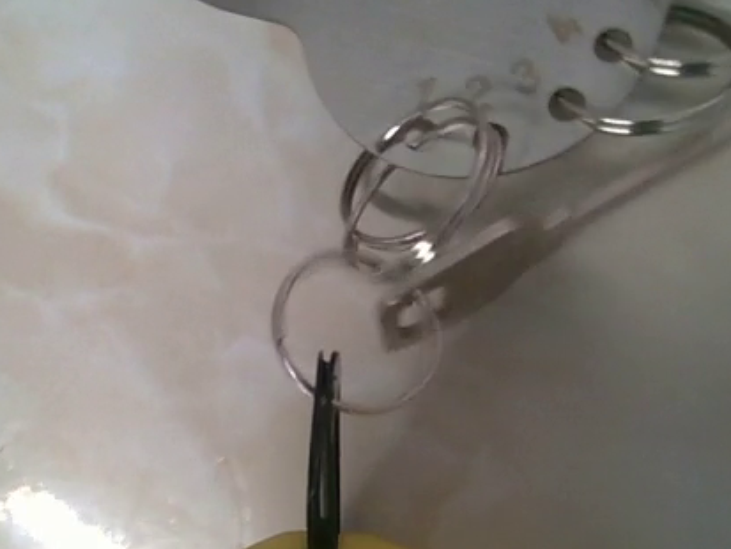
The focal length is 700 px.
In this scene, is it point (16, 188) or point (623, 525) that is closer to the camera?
point (623, 525)

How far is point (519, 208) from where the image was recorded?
94 mm

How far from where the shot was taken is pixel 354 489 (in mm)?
96

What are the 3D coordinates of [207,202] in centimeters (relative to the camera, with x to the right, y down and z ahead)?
(-2.3, -1.1, 10.3)

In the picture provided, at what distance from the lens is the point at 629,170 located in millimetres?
92

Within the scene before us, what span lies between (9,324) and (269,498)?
0.050m

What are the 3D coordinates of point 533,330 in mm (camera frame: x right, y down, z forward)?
(22, 7, 93)

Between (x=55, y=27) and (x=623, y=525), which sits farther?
(x=55, y=27)

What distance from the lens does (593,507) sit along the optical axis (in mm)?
90

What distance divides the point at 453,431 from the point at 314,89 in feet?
0.170

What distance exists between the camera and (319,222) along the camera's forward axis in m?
0.099

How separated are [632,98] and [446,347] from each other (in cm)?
4.0

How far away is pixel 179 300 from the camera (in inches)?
4.03

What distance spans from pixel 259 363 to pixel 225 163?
0.098 ft

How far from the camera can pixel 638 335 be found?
9.0cm

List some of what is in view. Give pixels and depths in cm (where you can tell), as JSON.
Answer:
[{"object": "thin ring", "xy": [356, 333]}, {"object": "doubled ring", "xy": [418, 185]}, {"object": "flat silver strip", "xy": [519, 247], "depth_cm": 9.4}]

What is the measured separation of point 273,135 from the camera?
0.102 metres
